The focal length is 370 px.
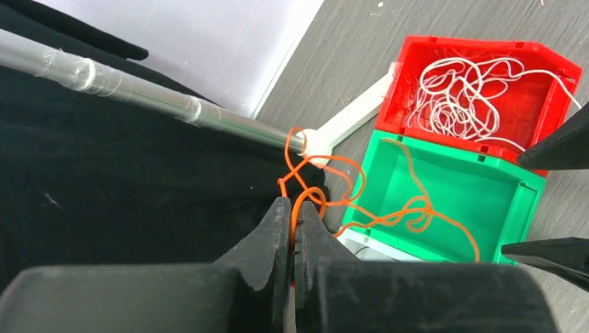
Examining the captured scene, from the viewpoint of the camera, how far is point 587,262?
0.545 ft

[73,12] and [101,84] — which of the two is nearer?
[101,84]

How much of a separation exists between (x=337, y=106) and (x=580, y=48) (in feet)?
0.992

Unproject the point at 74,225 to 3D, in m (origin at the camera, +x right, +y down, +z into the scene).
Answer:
(-0.181, 0.048, 0.303)

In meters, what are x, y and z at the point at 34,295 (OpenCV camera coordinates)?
(-0.024, 0.012, 0.033)

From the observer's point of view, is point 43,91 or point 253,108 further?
point 253,108

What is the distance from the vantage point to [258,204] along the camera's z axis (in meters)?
0.495

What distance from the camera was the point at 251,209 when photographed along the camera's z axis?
19.22 inches

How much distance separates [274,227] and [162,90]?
0.233 m

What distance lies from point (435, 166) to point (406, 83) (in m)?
0.111

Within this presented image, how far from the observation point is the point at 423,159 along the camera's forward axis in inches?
18.10

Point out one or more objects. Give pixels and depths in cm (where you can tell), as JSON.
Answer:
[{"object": "orange cable", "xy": [409, 211]}, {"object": "metal pole", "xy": [132, 88], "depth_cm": 27.7}]

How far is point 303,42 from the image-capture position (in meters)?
0.622

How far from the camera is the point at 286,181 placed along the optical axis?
491 mm

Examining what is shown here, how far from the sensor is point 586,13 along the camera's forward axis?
0.407 meters

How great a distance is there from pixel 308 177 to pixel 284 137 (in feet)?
0.256

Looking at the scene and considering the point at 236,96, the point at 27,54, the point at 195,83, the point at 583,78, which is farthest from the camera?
the point at 236,96

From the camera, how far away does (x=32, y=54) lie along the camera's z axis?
0.713 feet
